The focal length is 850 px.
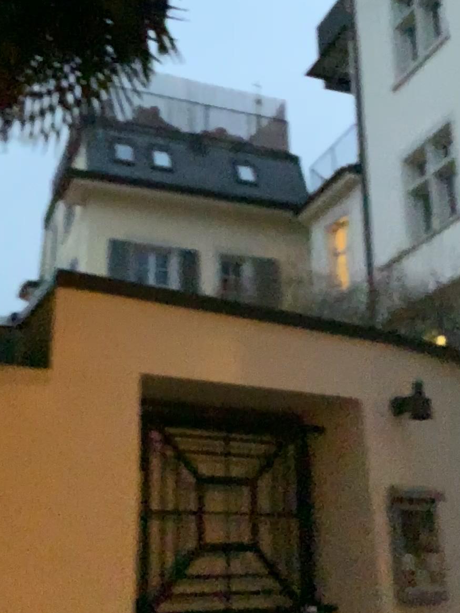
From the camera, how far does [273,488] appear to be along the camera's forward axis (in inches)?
185

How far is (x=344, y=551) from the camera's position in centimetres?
464

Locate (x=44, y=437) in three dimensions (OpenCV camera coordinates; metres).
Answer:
(-0.77, 0.54, 3.60)

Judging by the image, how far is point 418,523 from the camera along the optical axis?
15.0 feet

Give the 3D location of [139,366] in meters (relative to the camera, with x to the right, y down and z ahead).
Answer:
(-0.42, 0.27, 3.91)

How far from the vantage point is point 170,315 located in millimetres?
4120

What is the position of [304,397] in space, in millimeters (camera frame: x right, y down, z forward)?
(403, 492, 4576)

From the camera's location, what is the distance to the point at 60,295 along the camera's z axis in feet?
12.7

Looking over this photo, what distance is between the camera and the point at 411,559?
4.49 m

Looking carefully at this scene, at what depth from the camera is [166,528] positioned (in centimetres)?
430

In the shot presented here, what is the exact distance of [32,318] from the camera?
12.5 feet

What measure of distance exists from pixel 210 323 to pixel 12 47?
1.64 meters

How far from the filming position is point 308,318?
15.3ft

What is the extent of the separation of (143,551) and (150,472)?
377mm
